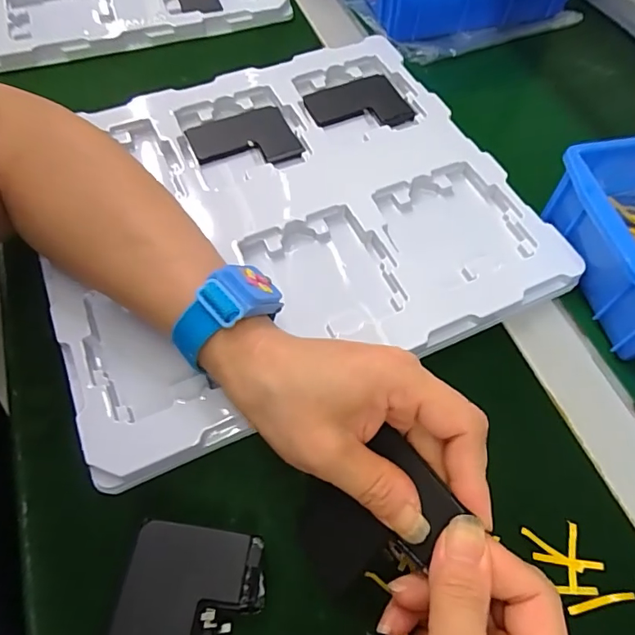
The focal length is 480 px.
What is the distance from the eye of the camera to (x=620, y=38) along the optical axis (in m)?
0.468

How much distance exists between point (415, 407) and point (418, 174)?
0.690ft

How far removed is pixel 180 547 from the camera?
0.230 meters

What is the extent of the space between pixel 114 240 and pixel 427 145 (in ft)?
0.784

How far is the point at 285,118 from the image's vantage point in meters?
0.385

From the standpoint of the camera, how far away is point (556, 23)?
1.523 ft

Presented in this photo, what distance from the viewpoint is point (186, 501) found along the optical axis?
25.5 centimetres

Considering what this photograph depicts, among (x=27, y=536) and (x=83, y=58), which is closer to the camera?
(x=27, y=536)

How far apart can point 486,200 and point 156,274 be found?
244mm

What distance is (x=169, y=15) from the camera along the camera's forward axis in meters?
0.451

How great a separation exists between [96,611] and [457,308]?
25.2 centimetres

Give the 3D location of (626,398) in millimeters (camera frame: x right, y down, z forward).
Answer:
(191, 50, 295)

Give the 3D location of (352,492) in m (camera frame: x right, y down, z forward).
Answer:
(0.015, 0.074, 0.201)

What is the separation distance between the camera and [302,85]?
401 millimetres

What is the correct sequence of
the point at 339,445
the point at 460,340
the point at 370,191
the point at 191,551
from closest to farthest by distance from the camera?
1. the point at 339,445
2. the point at 191,551
3. the point at 460,340
4. the point at 370,191

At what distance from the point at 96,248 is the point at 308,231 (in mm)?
138

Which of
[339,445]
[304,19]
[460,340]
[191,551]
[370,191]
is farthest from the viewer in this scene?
[304,19]

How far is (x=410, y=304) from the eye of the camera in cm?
29.9

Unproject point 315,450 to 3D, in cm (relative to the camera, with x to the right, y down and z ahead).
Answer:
(-0.1, 5.4, 19.4)

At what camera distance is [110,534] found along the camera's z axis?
0.809 feet

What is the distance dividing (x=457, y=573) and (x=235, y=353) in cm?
12.7

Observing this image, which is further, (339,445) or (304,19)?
(304,19)

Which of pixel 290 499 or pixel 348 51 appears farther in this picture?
pixel 348 51
